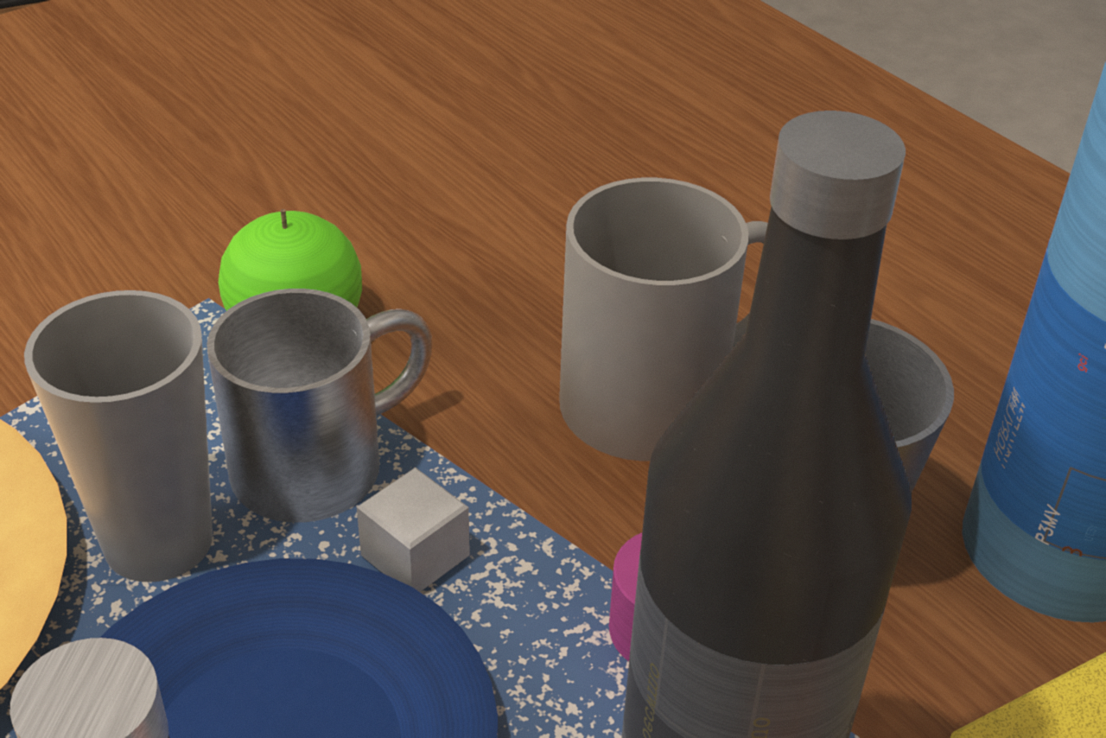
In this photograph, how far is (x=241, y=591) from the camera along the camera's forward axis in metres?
0.608

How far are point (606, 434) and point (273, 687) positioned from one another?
19.6cm

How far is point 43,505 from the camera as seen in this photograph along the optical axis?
2.078ft

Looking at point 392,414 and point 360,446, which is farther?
point 392,414

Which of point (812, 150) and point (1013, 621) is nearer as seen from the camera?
point (812, 150)

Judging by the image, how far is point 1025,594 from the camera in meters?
0.628

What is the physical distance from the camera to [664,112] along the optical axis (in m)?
0.927

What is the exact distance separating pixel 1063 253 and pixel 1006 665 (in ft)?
0.584

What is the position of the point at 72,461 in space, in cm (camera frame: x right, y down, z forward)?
(-19.1, 3.6, 57.9)

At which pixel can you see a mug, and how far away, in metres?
(644, 323), 0.637 metres

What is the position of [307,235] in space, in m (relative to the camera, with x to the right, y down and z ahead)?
(-0.120, -0.065, 0.711)

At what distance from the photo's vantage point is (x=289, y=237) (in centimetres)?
70.8

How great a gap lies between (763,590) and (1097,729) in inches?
8.90

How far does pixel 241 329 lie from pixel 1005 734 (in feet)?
1.183

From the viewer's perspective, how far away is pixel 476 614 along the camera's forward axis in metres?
0.620

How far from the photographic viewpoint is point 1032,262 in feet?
2.685

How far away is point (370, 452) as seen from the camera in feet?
2.166

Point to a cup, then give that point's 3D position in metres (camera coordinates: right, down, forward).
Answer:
(134,435), at (-0.161, 0.025, 0.562)

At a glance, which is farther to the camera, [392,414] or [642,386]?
[392,414]
